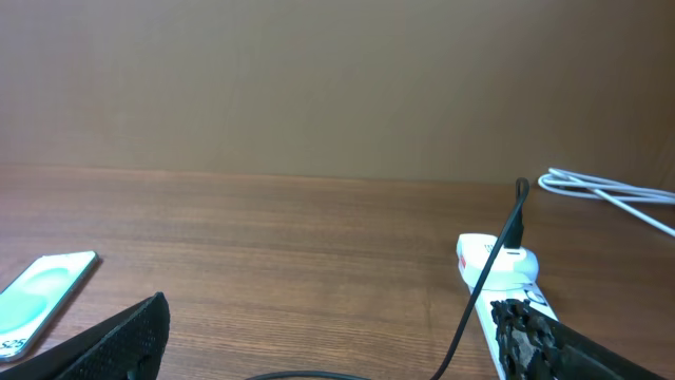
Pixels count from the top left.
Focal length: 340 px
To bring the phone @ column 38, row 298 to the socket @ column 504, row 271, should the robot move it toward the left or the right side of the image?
right

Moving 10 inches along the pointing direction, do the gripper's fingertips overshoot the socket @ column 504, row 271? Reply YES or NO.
YES

